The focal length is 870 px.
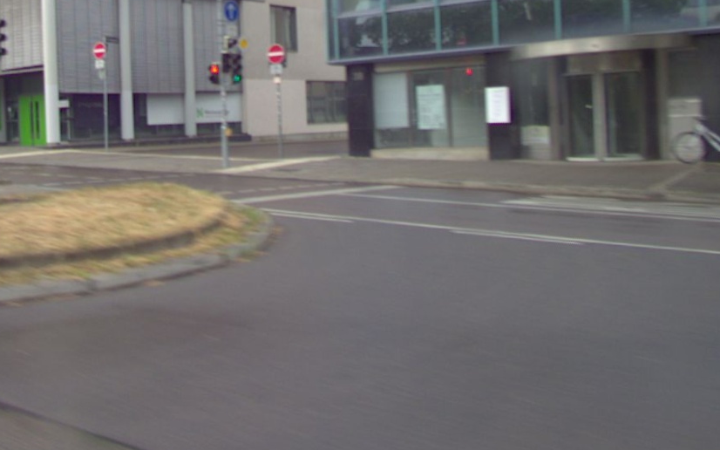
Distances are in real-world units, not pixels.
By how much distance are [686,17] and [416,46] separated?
6.52m

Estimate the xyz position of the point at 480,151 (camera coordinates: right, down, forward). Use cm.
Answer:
(314, -197, 2477)

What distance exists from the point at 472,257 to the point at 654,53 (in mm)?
15127

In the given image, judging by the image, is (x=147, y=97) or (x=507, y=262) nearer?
(x=507, y=262)

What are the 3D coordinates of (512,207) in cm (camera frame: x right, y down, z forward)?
(249, -33, 1576)

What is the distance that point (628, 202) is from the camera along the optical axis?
57.1 feet

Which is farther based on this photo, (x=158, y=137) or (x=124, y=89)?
(x=158, y=137)

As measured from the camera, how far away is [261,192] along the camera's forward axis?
1776 cm

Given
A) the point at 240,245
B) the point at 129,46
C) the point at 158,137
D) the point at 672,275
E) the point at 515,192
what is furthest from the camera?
the point at 158,137

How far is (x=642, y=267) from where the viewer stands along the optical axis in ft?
31.3

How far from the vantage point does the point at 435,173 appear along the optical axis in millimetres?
21796

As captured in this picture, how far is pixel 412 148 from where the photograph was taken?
96.5 ft

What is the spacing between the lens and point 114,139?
117ft

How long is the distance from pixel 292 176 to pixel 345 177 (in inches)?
53.8

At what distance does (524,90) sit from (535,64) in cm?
82

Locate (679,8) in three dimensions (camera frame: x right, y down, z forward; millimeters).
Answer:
(7201, -4925, 21813)

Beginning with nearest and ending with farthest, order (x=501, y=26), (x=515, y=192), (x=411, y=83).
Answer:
(x=515, y=192), (x=501, y=26), (x=411, y=83)

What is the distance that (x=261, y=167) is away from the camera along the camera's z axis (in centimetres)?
2505

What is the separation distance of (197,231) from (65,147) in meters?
26.3

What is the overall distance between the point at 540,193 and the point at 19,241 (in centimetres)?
1223

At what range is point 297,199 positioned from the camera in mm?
16220

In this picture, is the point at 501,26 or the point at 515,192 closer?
the point at 515,192

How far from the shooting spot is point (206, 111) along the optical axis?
4039 centimetres
